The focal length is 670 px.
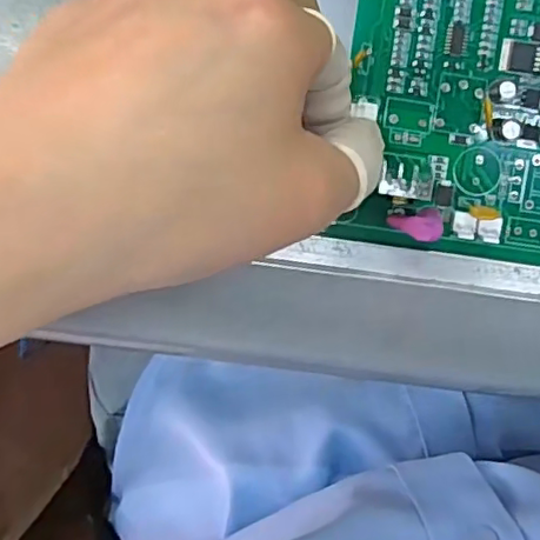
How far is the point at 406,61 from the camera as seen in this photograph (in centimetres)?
21.6

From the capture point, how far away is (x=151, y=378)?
1.362 ft

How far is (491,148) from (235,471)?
8.00 inches

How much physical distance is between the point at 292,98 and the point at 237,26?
0.021 m

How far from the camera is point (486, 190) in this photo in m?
0.221

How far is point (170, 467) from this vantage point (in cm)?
38.5

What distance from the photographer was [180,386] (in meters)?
0.387

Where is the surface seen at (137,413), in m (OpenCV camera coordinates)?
(-0.074, 0.082, 0.425)

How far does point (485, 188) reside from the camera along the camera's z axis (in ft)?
0.725

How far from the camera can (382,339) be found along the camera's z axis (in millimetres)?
226

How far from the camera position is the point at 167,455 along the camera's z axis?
38.9cm

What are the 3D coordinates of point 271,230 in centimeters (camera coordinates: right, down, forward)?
(0.1, -1.0, 16.0)

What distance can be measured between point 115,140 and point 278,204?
0.125 feet

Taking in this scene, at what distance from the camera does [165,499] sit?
38.3cm

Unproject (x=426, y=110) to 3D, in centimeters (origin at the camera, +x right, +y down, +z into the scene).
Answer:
(5.4, -5.5, 21.8)
